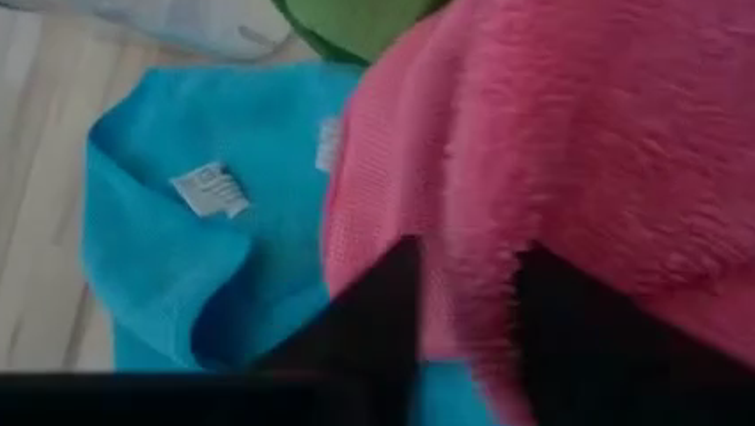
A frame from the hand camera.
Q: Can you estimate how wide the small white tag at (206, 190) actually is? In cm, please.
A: 1.9cm
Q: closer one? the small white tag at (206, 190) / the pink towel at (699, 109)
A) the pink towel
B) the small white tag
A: A)
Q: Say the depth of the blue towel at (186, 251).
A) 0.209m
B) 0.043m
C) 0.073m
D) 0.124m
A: A)
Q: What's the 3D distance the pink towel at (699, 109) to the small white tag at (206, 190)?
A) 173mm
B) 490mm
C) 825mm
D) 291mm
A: A)
